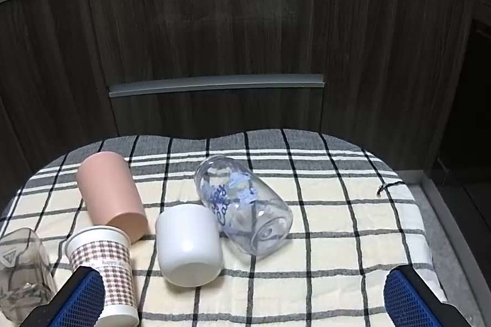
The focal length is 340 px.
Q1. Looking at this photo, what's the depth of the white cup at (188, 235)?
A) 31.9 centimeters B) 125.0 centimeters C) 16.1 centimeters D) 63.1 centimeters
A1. A)

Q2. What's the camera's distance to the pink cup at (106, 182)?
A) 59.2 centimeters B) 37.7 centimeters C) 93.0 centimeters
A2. B)

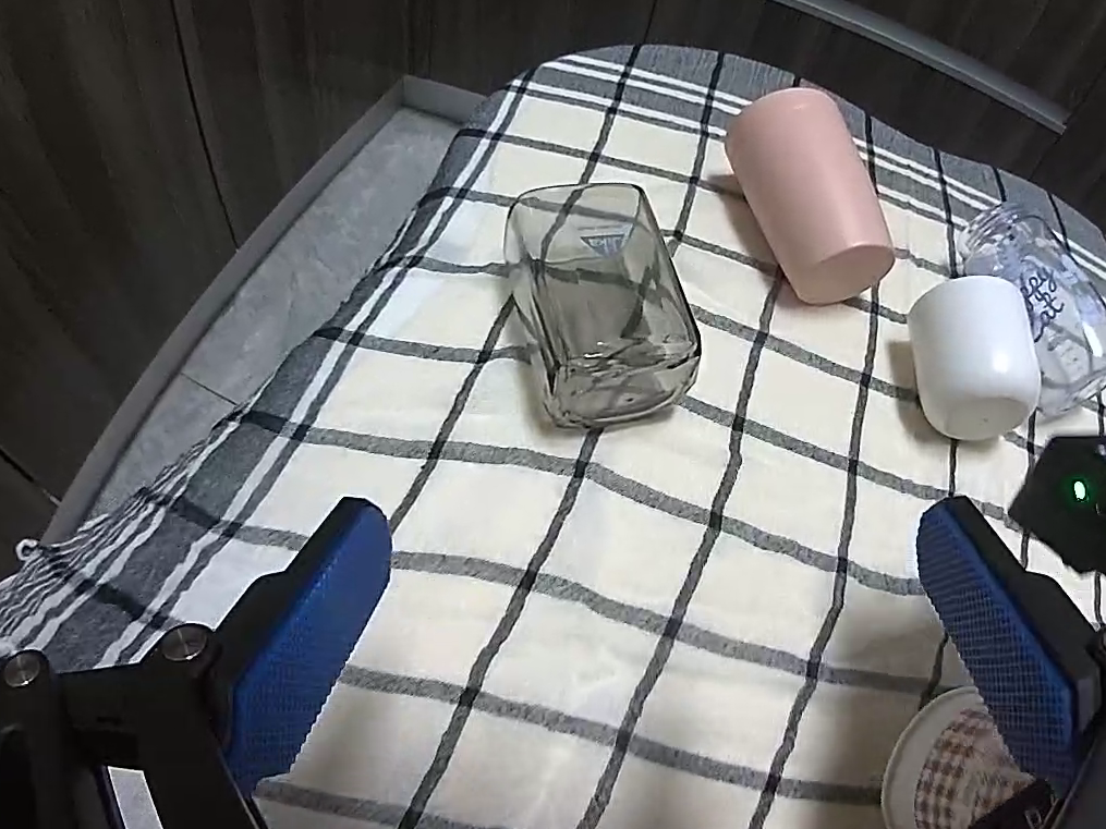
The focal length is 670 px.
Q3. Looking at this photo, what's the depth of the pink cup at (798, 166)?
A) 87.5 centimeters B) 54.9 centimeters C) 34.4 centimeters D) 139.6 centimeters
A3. C)

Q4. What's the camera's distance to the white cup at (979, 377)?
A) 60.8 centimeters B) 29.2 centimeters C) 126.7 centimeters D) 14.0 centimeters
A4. B)

